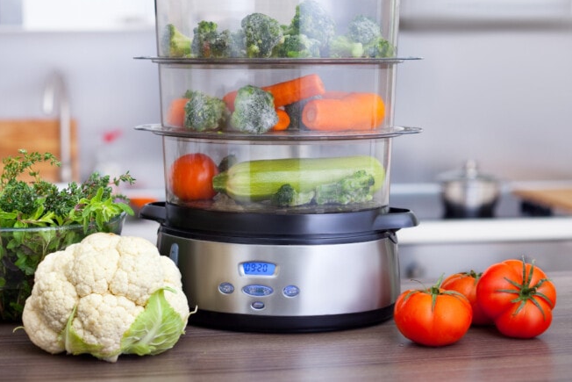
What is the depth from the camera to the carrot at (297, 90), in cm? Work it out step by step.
Edges: (272, 96), (323, 82)
Physical size parallel to the image plane ≈ 5.2 cm
Size in the image = √((323 - 272)² + (96 - 82)²) = 53 px
Focal length ≈ 1270 px
Depth = focal length × physical size / size in the image = 1270 × 5.2 / 53 = 124.6 cm
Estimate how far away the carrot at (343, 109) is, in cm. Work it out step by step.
Edges: (301, 113), (385, 111)
Physical size parallel to the image plane ≈ 8.3 cm
Size in the image = √((385 - 301)² + (113 - 111)²) = 84 px
Depth = focal length × physical size / size in the image = 1270 × 8.3 / 84 = 125.5 cm
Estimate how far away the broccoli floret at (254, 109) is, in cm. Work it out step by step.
Edges: (254, 86), (254, 134)
Physical size parallel to the image plane ≈ 4.7 cm
Size in the image = 134 - 86 = 48 px
Depth = focal length × physical size / size in the image = 1270 × 4.7 / 48 = 124.4 cm
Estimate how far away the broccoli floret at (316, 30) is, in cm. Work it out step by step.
Edges: (318, 2), (318, 55)
Physical size parallel to the image plane ≈ 5.2 cm
Size in the image = 55 - 2 = 53 px
Depth = focal length × physical size / size in the image = 1270 × 5.2 / 53 = 124.6 cm
